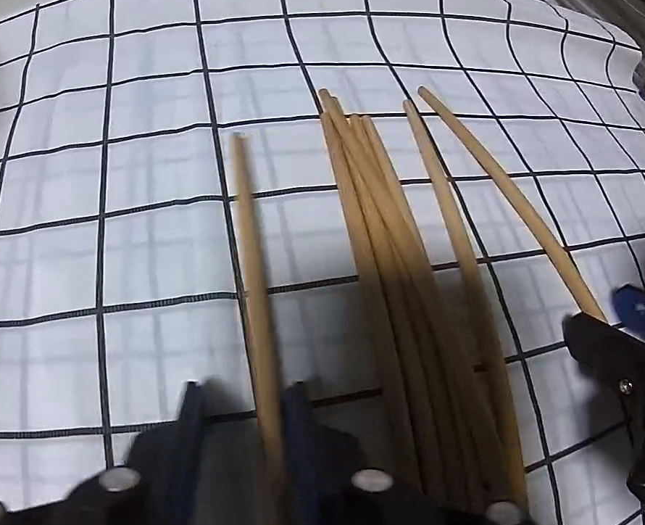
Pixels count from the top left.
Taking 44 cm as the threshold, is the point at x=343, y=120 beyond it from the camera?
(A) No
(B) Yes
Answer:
(A)
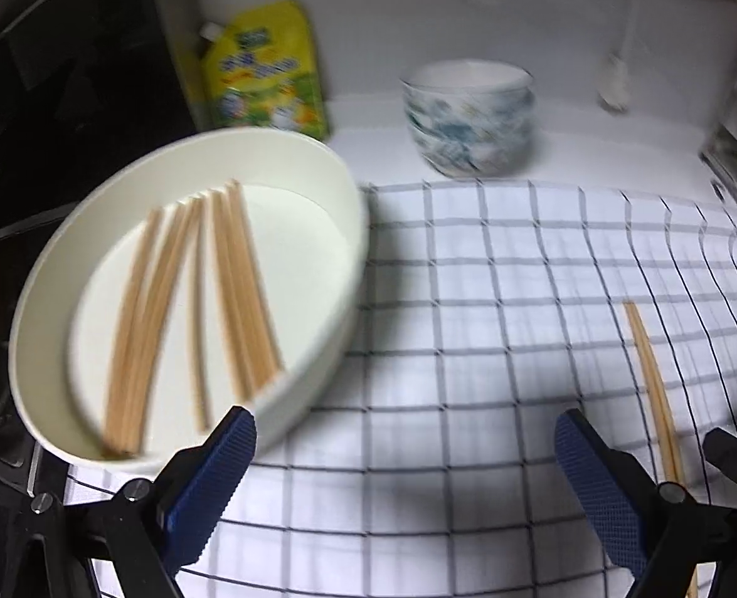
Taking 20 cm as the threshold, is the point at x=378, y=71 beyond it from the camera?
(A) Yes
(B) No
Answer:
(A)
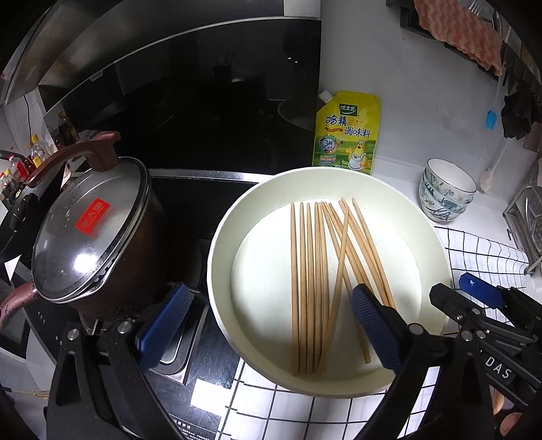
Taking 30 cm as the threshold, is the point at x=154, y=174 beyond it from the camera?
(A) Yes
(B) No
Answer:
(A)
